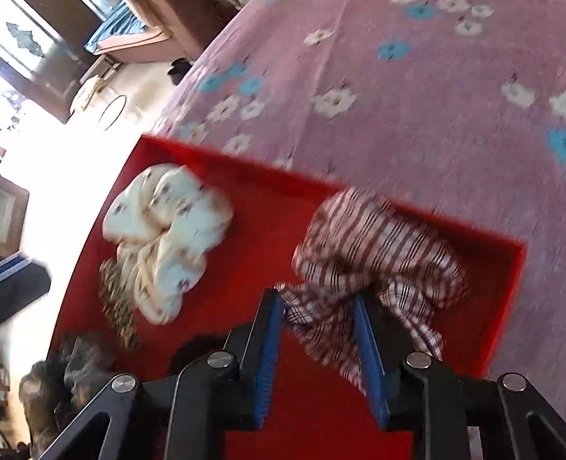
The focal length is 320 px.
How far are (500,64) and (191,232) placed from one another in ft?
0.696

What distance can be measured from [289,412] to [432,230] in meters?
0.104

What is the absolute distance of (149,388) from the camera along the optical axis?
7.5 cm

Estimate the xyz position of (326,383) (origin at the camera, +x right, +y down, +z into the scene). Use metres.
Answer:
(0.018, 0.070, 0.134)

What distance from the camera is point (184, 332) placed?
6.79 inches

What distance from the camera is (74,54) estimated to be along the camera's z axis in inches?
94.15

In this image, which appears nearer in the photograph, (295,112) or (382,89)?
(382,89)

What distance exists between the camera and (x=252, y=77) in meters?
0.233

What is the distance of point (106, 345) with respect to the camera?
182 millimetres

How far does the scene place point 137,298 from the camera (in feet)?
0.555

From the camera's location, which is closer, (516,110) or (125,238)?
(516,110)

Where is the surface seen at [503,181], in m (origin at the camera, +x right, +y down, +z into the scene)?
(0.108, -0.023, 0.130)

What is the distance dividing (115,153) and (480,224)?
2.111 m

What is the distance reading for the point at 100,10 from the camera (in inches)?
93.04

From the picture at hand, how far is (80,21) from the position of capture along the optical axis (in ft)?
7.334

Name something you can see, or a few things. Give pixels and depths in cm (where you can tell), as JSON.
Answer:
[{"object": "red plaid scrunchie", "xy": [373, 256], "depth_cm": 11.2}, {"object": "white cherry scrunchie", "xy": [163, 231], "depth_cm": 17.4}, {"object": "red tray", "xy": [503, 299], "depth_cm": 9.6}, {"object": "black hair tie", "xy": [196, 350]}, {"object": "leopard hair tie", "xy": [117, 309]}]

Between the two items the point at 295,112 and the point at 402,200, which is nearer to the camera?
the point at 402,200

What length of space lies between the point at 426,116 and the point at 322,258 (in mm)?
106
